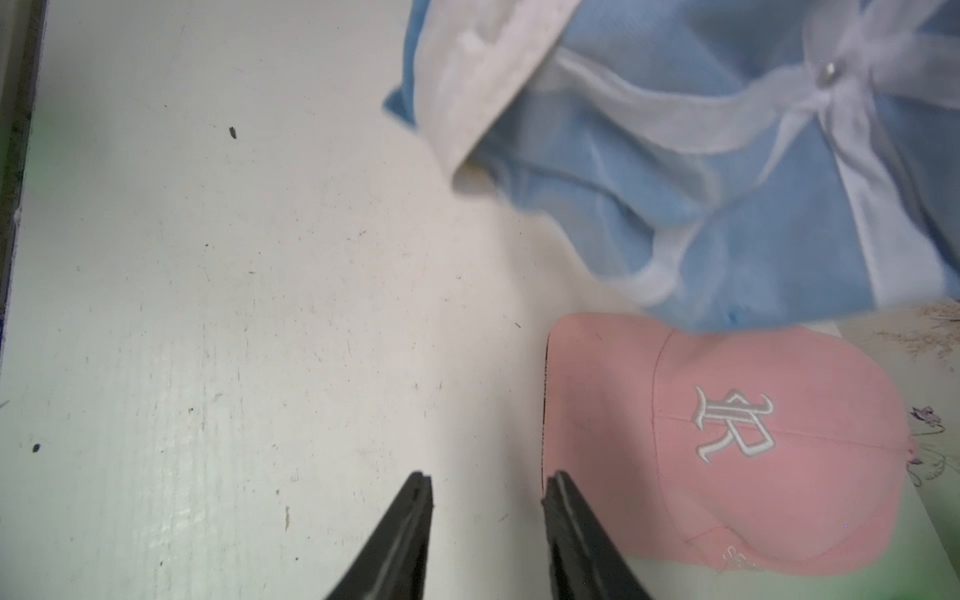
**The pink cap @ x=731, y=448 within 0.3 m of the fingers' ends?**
Yes

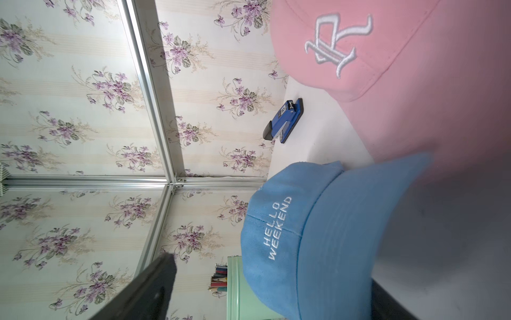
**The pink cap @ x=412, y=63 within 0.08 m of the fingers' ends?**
No

